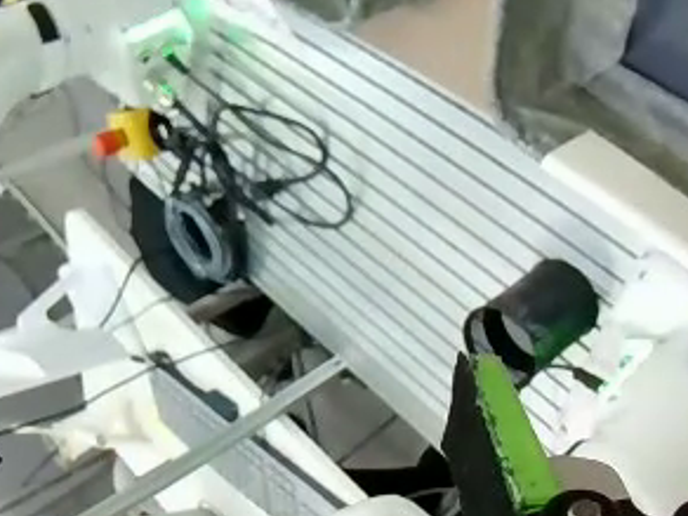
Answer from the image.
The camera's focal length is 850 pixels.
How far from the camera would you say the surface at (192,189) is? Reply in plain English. The surface at (192,189) sits about 1.162 meters away.
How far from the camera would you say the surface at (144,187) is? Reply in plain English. The surface at (144,187) sits about 1.342 meters away.
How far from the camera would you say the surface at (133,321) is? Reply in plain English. The surface at (133,321) sits about 1.274 meters away.
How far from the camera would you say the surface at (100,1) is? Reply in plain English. The surface at (100,1) sits about 0.979 meters away.
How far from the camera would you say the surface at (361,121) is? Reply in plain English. The surface at (361,121) sits about 0.897 meters away.
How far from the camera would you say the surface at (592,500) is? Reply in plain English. The surface at (592,500) sits about 0.106 meters away.
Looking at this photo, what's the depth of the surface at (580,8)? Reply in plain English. Looks like 0.468 meters.
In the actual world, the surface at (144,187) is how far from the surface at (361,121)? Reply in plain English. Approximately 0.559 meters.
